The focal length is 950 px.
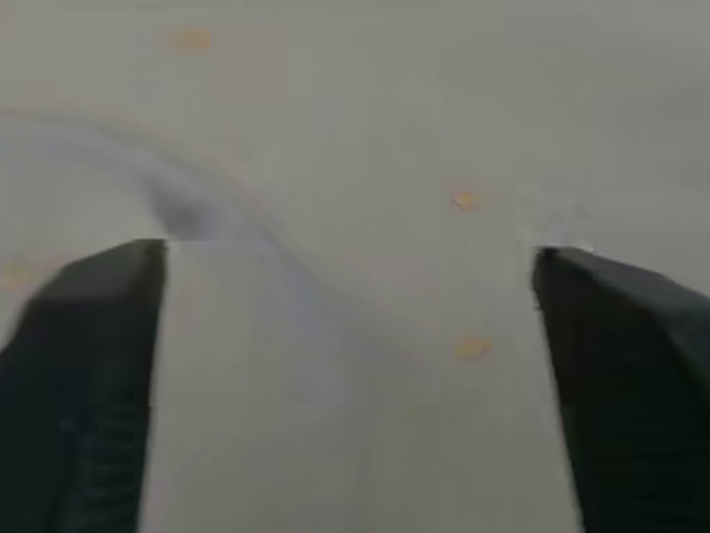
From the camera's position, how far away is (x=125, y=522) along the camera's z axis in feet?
0.246

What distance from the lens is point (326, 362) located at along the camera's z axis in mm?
124

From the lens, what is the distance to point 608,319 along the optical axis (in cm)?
8.5

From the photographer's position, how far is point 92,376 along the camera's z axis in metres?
0.069

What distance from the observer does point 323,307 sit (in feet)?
0.446
